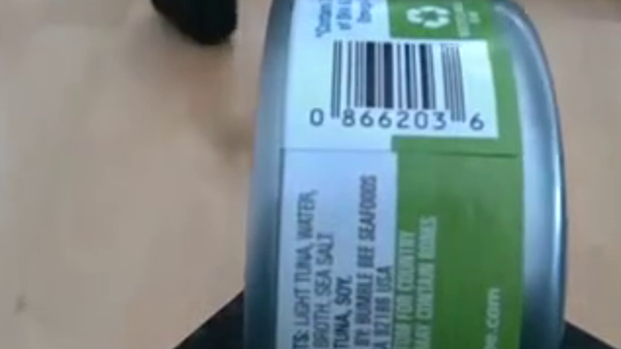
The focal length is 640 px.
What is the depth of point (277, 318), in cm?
7.0
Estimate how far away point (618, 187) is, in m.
0.32
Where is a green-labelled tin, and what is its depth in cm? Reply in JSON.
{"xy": [408, 267], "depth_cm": 6.9}
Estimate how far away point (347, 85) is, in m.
0.07
